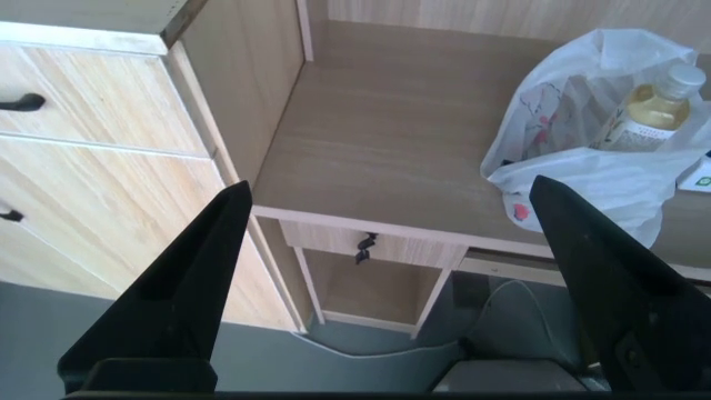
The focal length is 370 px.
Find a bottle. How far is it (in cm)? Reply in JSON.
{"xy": [650, 116], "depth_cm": 42.7}
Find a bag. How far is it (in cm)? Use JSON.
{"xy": [571, 92], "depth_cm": 60.7}
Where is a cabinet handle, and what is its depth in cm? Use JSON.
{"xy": [30, 101], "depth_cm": 36.8}
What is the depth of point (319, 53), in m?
0.703
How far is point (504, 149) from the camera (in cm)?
54.8
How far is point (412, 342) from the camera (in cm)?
110.3
